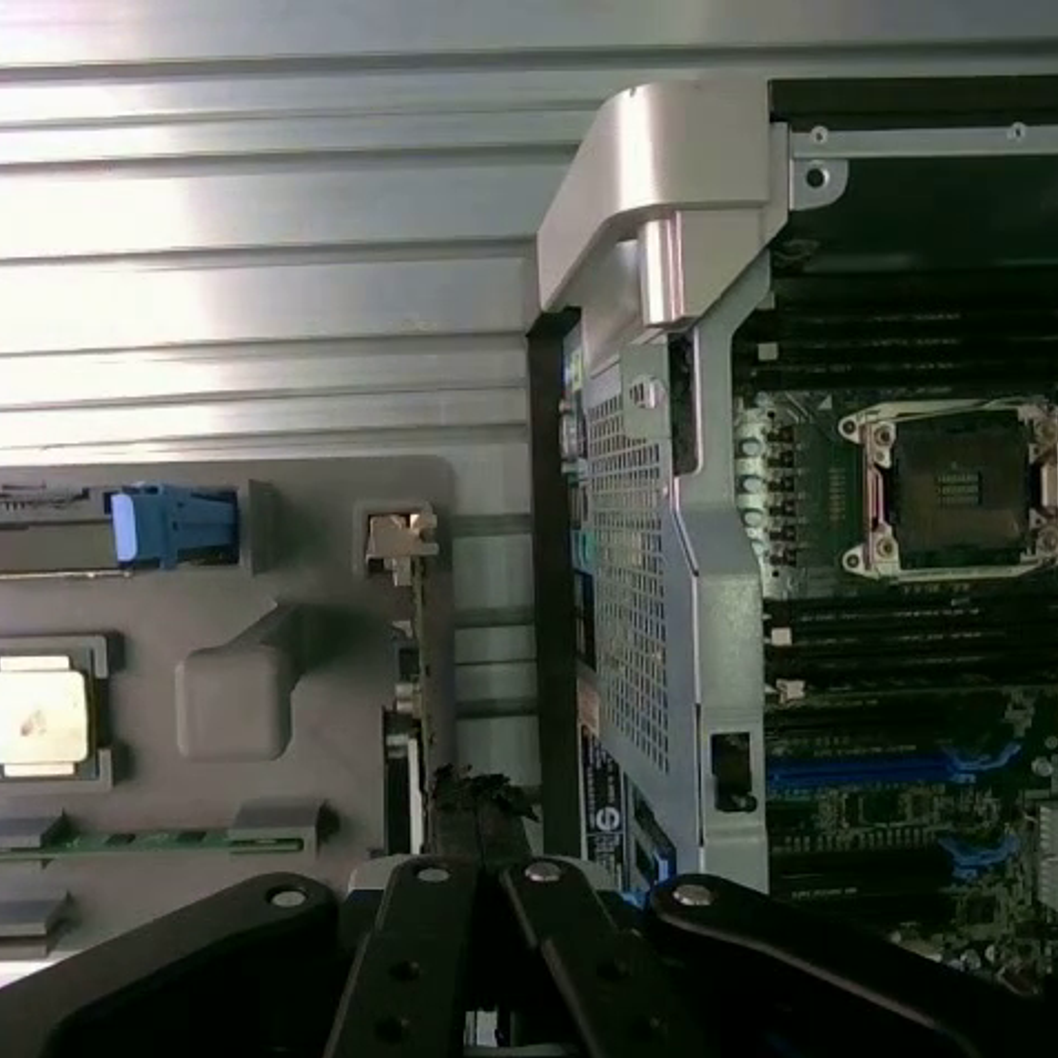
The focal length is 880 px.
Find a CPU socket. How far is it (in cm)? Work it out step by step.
Position in the image: (961, 475)
Endpoints: (952, 401), (956, 578)
Span in pixels = √((956 − 952)² + (578 − 401)²) = 177 px
Actual span ≈ 7.4 cm
Depth = focal length × actual span ÷ span in pixels = 880 × 7.4 ÷ 177 = 36.8 cm
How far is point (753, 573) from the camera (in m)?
0.211
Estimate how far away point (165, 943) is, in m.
0.090
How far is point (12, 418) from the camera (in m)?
0.373
